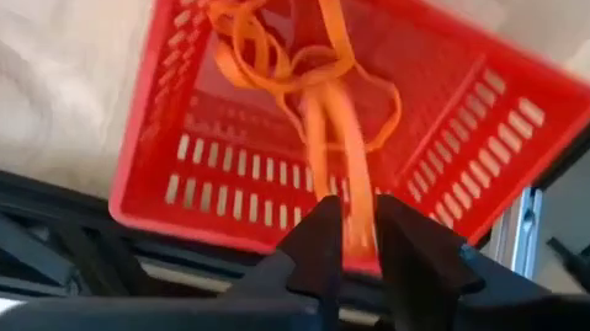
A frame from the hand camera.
The left/right gap between the gripper fingers and the red basket @ <212, 186> measures 2.2 inches to the left.
Looking down the gripper's axis, the fingertips are behind the red basket @ <212, 186> by 2.5 inches.
